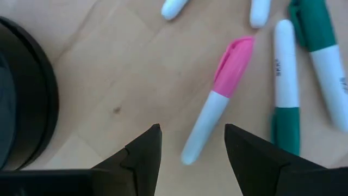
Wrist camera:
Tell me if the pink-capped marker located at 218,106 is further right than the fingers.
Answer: yes
